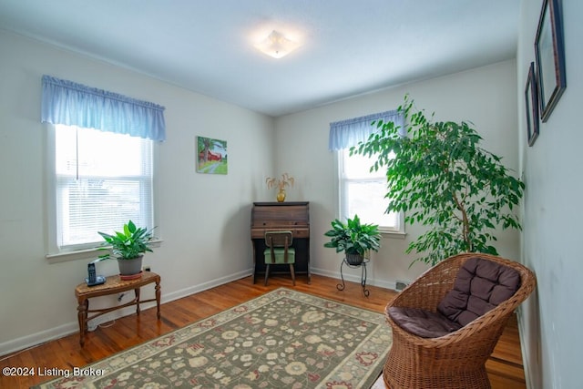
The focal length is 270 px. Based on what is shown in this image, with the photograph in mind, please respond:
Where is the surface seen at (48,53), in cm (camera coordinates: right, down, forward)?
(-223, -130, 245)

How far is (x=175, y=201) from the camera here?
3.37 meters

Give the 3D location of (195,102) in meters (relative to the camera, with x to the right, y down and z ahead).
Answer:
(-1.30, -1.24, 3.61)

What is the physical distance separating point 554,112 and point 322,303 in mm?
2663

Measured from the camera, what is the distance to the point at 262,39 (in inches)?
95.0

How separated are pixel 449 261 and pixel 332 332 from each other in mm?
1187

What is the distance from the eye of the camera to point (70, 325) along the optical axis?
254 centimetres

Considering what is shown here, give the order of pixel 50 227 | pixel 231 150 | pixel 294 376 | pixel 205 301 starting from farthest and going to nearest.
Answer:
pixel 231 150 > pixel 205 301 > pixel 50 227 > pixel 294 376

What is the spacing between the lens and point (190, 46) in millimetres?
2514

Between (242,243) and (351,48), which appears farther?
(242,243)

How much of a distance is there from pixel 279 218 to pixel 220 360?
2271 millimetres

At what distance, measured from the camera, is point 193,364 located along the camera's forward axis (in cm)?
201

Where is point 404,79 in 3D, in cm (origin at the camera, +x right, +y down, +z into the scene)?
(140, -143, 333)

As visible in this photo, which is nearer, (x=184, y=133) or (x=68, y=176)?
(x=68, y=176)

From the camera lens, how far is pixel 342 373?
6.17ft

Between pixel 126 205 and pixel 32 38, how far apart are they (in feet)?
5.52

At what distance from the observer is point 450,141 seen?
197cm

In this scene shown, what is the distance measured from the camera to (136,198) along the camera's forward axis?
3.06 metres

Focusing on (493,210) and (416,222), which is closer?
(493,210)

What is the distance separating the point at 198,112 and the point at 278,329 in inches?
113

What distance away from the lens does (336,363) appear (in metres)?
1.99

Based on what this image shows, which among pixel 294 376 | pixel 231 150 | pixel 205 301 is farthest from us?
pixel 231 150

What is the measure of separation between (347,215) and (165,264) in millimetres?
2552
